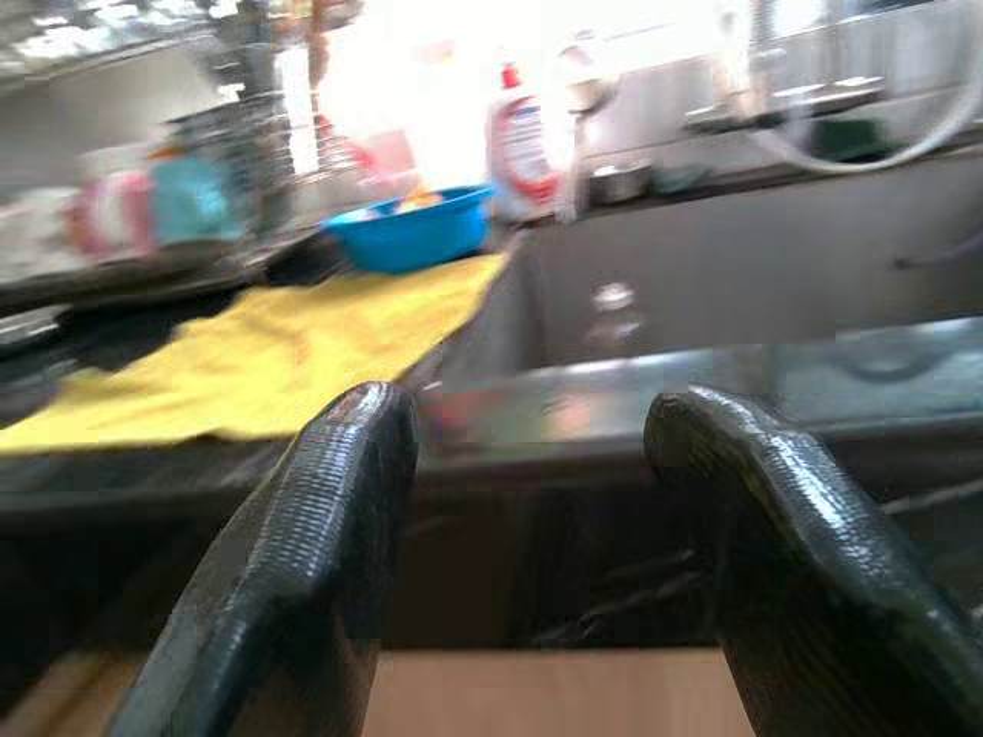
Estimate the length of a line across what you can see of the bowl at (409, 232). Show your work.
Physical size ~ 12.7 cm
Opposite edges: (344, 249), (483, 215)
Size in the image = sqrt((483 - 344)**2 + (249 - 215)**2) = 143 px
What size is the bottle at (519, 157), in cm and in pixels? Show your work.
Physical size ~ 15.5 cm
Opposite edges: (503, 67), (531, 219)
Size in the image = sqrt((531 - 503)**2 + (219 - 67)**2) = 155 px
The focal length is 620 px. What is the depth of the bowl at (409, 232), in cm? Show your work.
Depth = focal length * physical size / size in the image = 620 * 12.7 / 143 = 55.1 cm
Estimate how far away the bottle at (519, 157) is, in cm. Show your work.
Depth = focal length * physical size / size in the image = 620 * 15.5 / 155 = 62.0 cm
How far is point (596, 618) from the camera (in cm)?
25.7
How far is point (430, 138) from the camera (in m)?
0.674
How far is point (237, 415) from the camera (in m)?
0.329
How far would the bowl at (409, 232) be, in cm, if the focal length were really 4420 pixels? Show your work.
Depth = focal length * physical size / size in the image = 4420 * 12.7 / 143 = 392.5 cm
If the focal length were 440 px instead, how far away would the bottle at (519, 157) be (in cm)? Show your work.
Depth = focal length * physical size / size in the image = 440 * 15.5 / 155 = 44.0 cm
